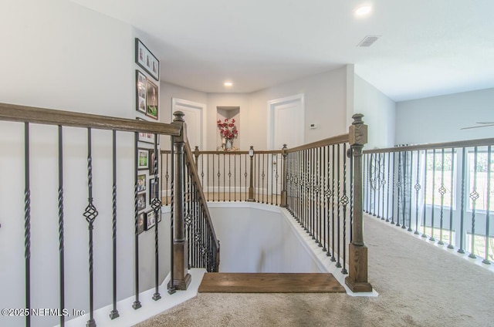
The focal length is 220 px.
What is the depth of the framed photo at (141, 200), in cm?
276.2
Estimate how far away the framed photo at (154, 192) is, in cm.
295.5
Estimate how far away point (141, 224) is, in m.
2.709
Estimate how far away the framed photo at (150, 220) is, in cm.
289.5
